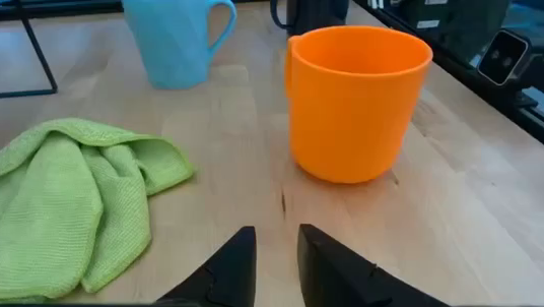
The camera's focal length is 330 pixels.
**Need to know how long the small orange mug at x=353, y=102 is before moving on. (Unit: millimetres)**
About 115 millimetres, I think.

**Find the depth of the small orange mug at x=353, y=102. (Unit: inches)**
Depth: 7.5 inches.

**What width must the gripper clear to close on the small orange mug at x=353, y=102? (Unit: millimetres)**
Somewhere near 81 millimetres.

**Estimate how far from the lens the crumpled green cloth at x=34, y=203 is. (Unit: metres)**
Around 0.214 metres.

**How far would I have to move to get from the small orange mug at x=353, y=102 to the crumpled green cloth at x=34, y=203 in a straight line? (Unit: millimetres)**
About 212 millimetres.

